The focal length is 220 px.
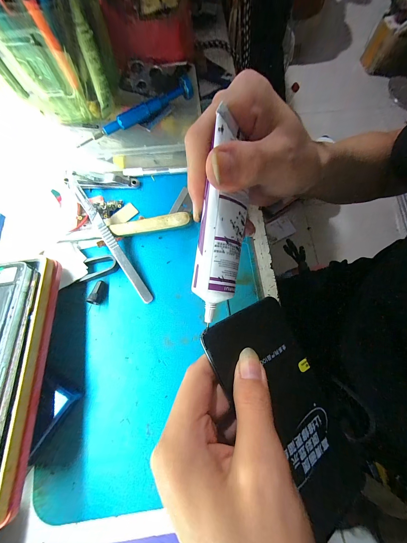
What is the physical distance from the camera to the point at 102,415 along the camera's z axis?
6.63 inches

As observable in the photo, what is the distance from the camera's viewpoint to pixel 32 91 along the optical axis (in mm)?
202

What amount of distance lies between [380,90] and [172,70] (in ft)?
6.489

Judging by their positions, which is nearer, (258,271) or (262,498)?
(262,498)

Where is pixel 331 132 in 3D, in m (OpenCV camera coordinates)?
(0.879, -0.917, 1.585)

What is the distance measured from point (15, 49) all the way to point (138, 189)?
0.375 feet

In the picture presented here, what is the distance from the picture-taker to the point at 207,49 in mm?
294

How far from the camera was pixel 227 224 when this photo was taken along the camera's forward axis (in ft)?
0.449

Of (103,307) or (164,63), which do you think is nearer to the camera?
(103,307)

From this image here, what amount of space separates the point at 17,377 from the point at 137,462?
109mm

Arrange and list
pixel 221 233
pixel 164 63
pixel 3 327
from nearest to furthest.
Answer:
pixel 221 233
pixel 3 327
pixel 164 63

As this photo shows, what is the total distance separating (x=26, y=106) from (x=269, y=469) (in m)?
0.323

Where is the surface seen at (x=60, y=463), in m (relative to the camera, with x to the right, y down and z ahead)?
(-0.110, 0.150, 0.156)

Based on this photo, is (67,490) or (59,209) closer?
(67,490)

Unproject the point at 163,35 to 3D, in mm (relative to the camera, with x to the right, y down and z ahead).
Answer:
(-37, -221, 240)

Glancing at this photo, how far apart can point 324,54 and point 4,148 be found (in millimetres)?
2309

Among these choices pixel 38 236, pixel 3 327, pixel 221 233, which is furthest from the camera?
pixel 38 236

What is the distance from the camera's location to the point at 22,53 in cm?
17.8

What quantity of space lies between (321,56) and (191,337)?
2.348m

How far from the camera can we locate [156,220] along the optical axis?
21.3 cm

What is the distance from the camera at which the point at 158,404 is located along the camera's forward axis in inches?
6.65

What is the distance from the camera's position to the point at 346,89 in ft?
4.953

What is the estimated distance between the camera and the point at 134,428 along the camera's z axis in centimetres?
16.3
